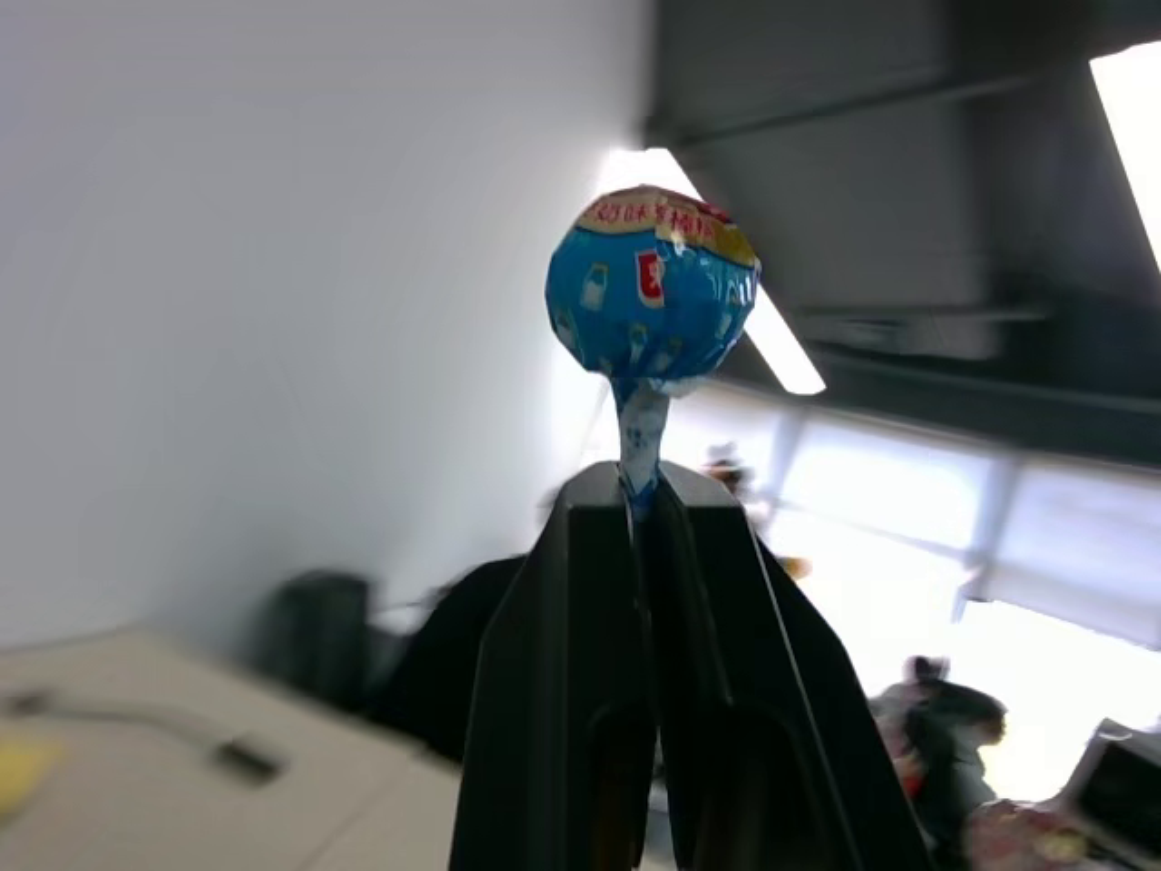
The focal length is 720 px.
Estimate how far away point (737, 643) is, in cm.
6.2
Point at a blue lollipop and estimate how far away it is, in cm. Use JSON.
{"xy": [650, 289], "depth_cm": 8.9}
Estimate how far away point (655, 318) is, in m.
0.09
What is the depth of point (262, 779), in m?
0.66
